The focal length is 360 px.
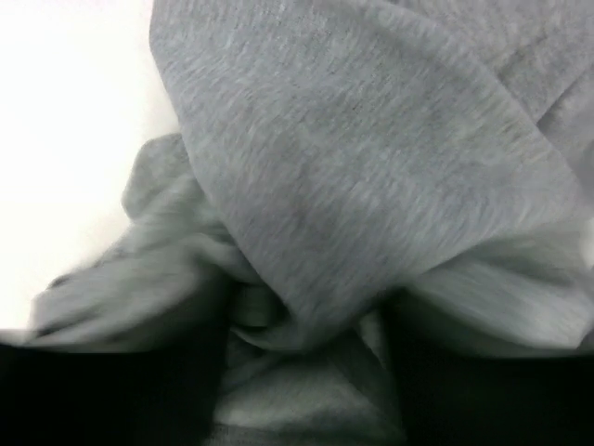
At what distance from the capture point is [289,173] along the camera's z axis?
11.3 cm

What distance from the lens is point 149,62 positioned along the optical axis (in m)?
0.156

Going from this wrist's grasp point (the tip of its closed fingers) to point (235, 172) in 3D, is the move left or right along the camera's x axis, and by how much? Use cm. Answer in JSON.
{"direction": "left", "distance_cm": 2.2}

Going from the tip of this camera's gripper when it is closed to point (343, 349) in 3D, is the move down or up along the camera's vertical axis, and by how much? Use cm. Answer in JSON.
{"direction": "down", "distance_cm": 2.3}

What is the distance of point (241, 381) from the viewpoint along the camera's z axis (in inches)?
4.94

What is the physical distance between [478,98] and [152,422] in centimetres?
12.3

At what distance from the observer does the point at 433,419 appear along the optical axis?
72 millimetres

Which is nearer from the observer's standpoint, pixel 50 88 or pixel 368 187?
pixel 368 187

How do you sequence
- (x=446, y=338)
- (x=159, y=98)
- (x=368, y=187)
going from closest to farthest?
(x=446, y=338), (x=368, y=187), (x=159, y=98)

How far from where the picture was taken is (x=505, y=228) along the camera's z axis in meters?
0.110

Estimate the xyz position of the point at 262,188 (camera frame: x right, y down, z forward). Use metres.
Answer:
(-0.012, -0.011, 0.114)

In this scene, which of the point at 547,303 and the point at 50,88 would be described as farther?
the point at 50,88

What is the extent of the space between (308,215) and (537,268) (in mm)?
76

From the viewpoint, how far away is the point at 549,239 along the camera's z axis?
0.379ft

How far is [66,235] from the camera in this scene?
17.0cm

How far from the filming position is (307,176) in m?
0.112

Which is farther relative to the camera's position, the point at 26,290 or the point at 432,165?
the point at 26,290

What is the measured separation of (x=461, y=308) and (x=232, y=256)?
7.4 centimetres

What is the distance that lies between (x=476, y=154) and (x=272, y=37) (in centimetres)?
7.6

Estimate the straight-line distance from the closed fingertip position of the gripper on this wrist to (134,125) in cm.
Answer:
9.8

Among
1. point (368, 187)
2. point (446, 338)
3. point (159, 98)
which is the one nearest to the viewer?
point (446, 338)

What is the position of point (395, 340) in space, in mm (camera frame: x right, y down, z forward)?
(27, 33, 102)

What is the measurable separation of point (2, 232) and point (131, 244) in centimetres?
8.5

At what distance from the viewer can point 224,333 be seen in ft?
0.367

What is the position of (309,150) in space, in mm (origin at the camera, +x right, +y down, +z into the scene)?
(2, -23, 113)

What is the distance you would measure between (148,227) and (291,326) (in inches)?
2.72

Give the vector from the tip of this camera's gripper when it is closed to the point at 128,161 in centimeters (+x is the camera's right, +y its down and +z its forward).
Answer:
(-7.9, -4.7, 1.2)
